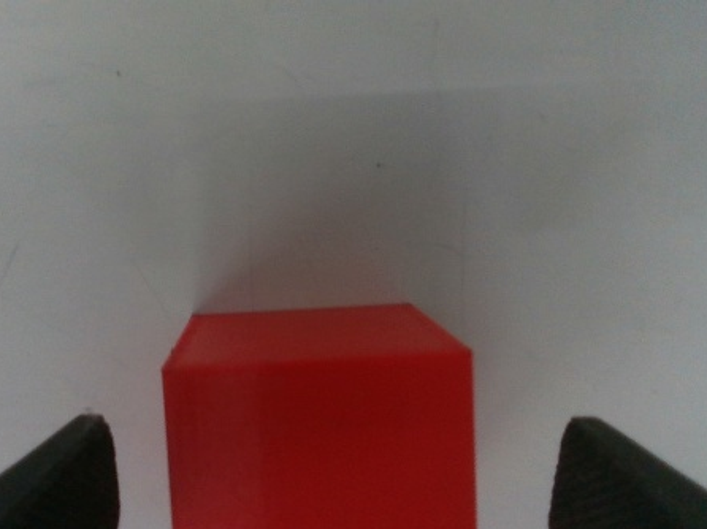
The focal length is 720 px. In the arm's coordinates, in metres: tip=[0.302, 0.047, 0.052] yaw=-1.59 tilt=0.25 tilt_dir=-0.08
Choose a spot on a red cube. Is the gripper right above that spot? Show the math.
Red cube: at (319, 436)
Spot straight below the gripper: (335, 474)
Error right in the picture ≈ -0.003 m
Error up in the picture ≈ 0.008 m
Picture right, in the arm's axes = (cos(yaw), sin(yaw)) = (cos(-1.59), sin(-1.59)) = (-0.019, -1.000)
Picture up, in the arm's axes = (-sin(yaw), cos(yaw)) = (1.000, -0.019)
Move = error right * picture right + error up * picture up = -0.003 * (-0.019, -1.000) + 0.008 * (1.000, -0.019) = (0.008, 0.003) m
New position = tip + move = (0.302, 0.047) + (0.008, 0.003) = (0.310, 0.050) m
Distance to move = sqrt(0.008^2 + 0.003^2) = 0.009 m
Lined up (within 0.02 m)? 0.009 < 0.02, so yes
